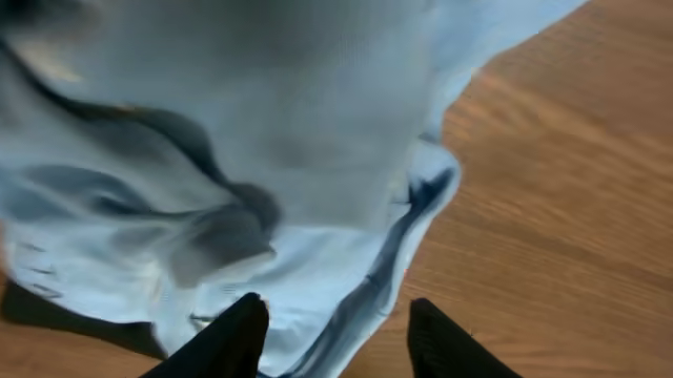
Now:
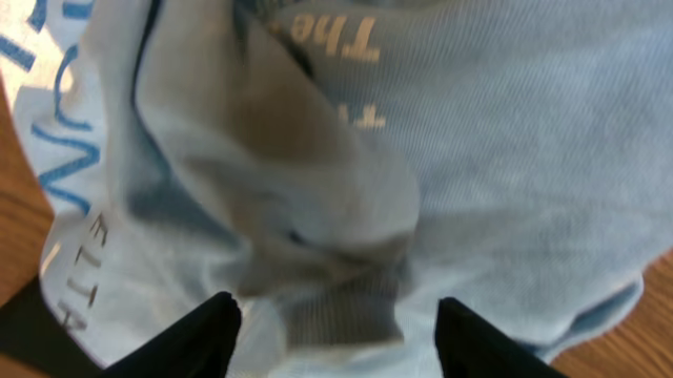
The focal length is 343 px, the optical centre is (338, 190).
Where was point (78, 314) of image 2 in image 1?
[51, 287]
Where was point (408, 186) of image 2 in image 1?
[255, 129]
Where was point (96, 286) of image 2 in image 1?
[51, 265]
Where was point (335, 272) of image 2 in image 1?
[223, 212]
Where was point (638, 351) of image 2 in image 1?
[518, 207]
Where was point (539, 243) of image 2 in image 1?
[390, 146]
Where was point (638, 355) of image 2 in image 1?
[518, 210]
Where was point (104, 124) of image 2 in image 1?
out of view
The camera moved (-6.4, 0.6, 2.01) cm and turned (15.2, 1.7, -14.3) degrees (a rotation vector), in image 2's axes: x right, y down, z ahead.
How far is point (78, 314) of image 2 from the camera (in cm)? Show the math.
Match in image 1: (51, 287)
Lens distortion: small
Corrected for the turn = (51, 287) rotated by (-15.2, -1.7, 14.3) degrees = (-23, 310)
Disparity in x = -23 - 78 = -101 px
Pixels from centre = -23 - 338 = -361 px
Depth = (focal length · move right - pixels from centre · move ahead) / disparity = (343 · (-6.4) - (-361) · 2.01) / (-101) = (-2195.2 - (-725.61)) / (-101) = -1469.59 / (-101) = 14.6 cm
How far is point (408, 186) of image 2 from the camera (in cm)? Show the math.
Match in image 1: (255, 129)
Lens distortion: small
Corrected for the turn = (255, 129) rotated by (-15.2, -1.7, 14.3) degrees = (252, 200)
Disparity in x = 252 - 408 = -156 px
Pixels from centre = 252 - 338 = -86 px
Depth = (focal length · move right - pixels from centre · move ahead) / disparity = (343 · (-6.4) - (-86) · 2.01) / (-156) = (-2195.2 - (-172.86)) / (-156) = -2022.34 / (-156) = 13.0 cm
